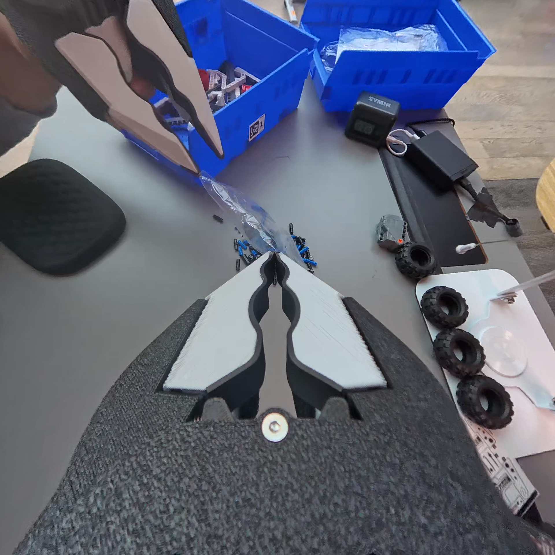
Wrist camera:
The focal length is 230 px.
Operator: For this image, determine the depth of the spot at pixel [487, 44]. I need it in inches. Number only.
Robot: 15.8
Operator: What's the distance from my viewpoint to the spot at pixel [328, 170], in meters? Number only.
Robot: 0.404
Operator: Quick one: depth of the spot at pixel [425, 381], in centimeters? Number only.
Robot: 6.6
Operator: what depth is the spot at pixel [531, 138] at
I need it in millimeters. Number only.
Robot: 1565
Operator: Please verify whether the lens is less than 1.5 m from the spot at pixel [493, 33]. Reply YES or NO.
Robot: NO
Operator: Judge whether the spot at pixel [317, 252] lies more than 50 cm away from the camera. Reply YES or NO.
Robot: NO
